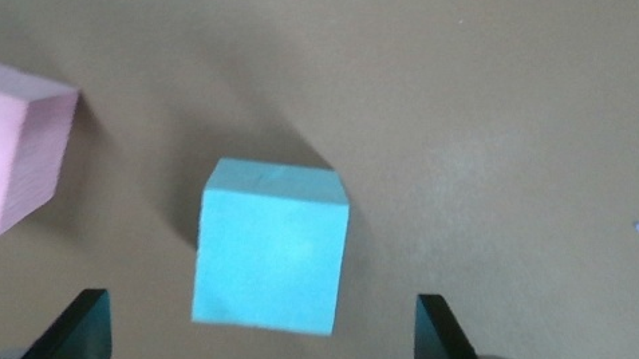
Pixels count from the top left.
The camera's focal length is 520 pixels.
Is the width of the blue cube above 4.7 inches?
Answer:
no
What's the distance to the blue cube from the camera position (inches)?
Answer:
8.5 inches
